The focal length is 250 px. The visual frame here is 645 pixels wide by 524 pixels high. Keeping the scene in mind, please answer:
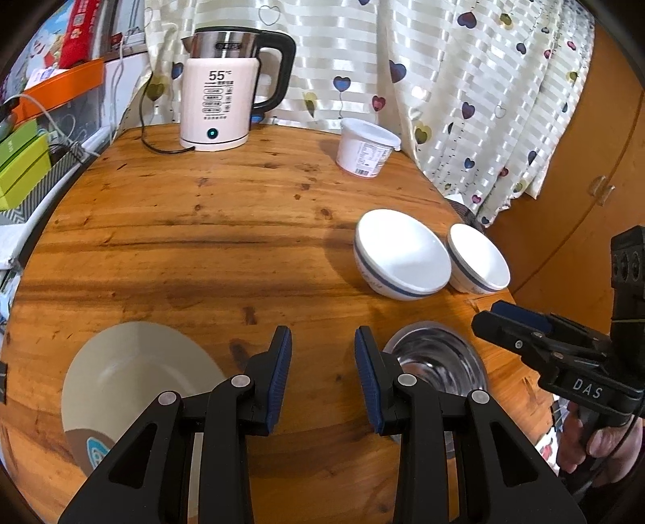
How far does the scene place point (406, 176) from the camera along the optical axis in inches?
20.31

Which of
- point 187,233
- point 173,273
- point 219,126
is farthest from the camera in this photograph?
point 219,126

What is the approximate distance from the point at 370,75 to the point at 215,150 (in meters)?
0.452

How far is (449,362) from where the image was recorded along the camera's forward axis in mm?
215

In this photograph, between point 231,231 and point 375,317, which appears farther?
point 231,231

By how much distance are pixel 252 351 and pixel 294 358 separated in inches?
1.41

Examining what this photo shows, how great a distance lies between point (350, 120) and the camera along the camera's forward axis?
1.348 feet

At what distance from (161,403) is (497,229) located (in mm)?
1202

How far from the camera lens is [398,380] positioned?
0.076 m

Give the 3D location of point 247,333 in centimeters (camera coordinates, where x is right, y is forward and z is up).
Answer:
(-6.4, 20.5, -5.6)

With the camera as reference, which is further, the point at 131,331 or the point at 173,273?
the point at 173,273

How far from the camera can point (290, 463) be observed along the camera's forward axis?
0.144 meters

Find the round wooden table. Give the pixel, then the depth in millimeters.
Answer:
(210, 226), 271 millimeters

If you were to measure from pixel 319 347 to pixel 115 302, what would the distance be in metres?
0.205

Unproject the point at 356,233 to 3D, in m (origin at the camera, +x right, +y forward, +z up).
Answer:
(0.035, 0.234, 0.035)

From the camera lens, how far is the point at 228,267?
24.2cm

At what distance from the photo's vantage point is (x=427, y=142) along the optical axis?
0.648 m

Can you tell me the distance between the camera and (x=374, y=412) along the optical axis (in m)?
0.071
